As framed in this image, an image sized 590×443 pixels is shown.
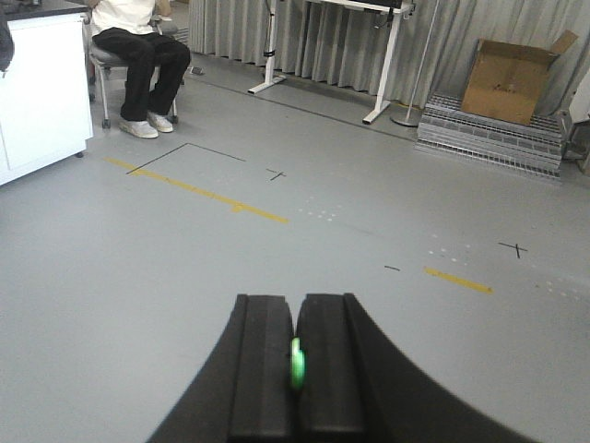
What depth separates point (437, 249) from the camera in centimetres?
209.9

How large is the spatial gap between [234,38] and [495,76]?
8.048ft

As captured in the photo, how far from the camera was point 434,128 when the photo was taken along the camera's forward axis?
3223mm

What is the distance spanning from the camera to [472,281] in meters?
1.926

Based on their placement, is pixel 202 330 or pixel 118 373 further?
pixel 202 330

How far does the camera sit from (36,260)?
67.18 inches

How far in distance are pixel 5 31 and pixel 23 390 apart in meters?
1.337

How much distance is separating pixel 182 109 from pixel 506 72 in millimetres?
2256

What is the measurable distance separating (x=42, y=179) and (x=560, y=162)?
3067 mm

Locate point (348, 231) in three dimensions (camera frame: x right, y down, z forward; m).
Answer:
(0.256, 0.113, 2.133)

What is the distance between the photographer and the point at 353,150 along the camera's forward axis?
9.816 feet

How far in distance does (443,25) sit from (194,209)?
2.636 meters

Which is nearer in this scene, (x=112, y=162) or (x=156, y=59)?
(x=112, y=162)

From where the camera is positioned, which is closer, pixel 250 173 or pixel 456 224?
pixel 456 224

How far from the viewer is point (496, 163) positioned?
3.078m

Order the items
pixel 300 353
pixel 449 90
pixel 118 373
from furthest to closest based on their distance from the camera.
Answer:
pixel 449 90 > pixel 118 373 > pixel 300 353

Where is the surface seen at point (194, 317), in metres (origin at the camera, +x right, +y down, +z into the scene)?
(-0.339, 0.373, 1.548)

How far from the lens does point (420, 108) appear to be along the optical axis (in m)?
3.916

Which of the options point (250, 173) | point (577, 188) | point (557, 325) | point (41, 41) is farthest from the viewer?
point (577, 188)

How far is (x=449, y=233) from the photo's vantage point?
2.234 meters

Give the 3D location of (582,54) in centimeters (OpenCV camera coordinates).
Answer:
(210.0, -111.2, 334.6)

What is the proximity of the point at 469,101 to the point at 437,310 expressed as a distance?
2.046 metres

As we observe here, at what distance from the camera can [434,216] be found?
2.369 metres
